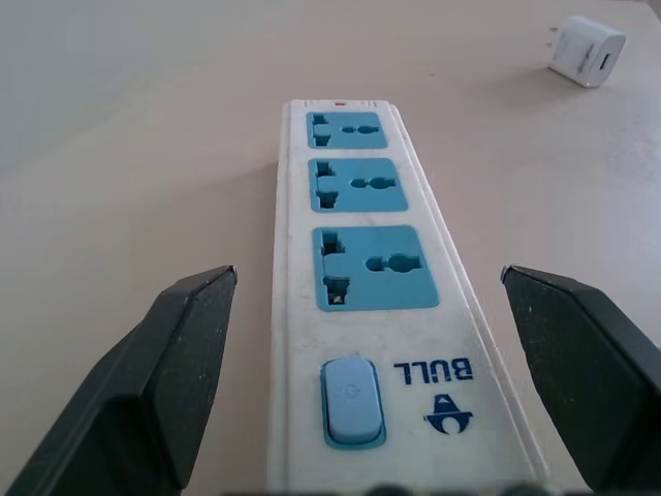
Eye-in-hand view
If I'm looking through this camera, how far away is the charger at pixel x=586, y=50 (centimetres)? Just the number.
28.3
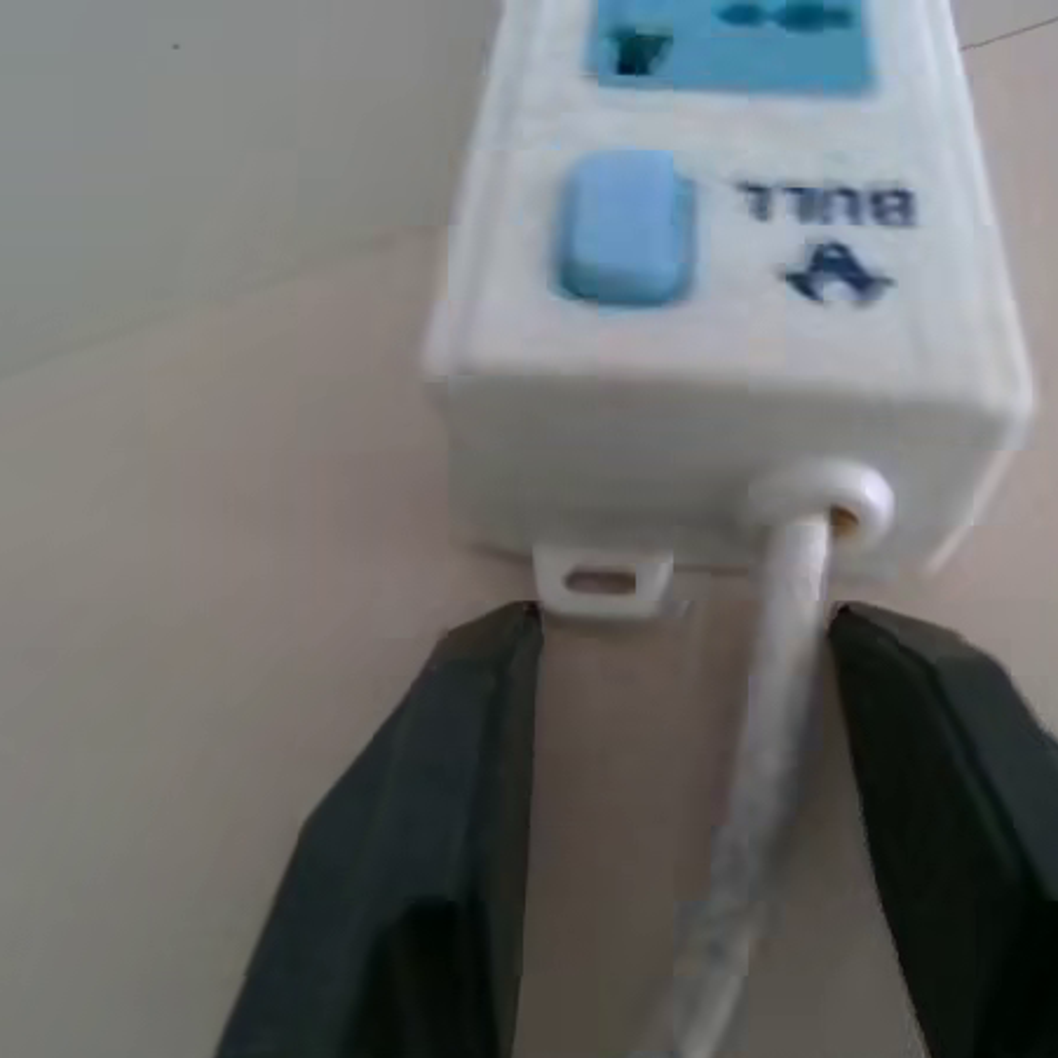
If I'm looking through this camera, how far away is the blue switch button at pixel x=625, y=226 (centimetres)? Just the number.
8.6
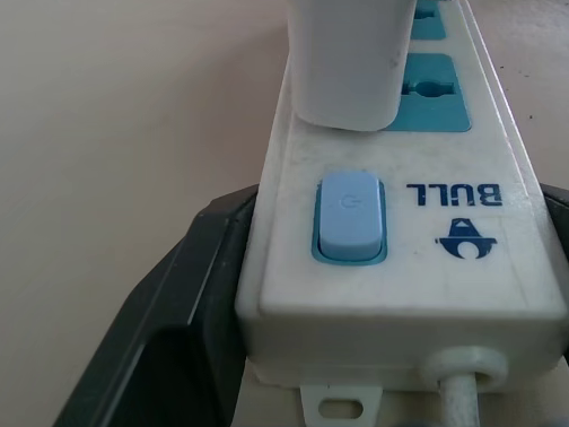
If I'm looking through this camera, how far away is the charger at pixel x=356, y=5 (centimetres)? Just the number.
7.9
